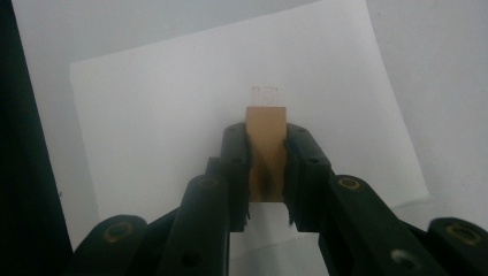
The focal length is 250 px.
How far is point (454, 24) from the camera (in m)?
0.124
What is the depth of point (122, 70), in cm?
11.8
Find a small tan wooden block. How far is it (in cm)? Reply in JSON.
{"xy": [265, 117], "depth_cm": 9.3}
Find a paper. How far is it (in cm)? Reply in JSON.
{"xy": [164, 92], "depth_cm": 11.7}
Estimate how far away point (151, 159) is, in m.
0.113
